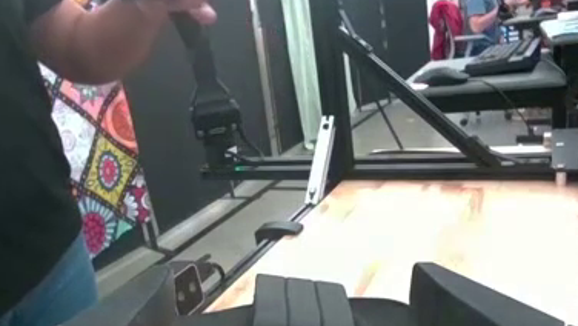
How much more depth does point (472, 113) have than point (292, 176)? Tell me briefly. About 27.8 cm.
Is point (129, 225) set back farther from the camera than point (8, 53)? yes
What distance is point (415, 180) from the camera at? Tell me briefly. Approximately 77.5 cm.
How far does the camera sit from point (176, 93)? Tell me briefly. The depth is 294.8 cm.
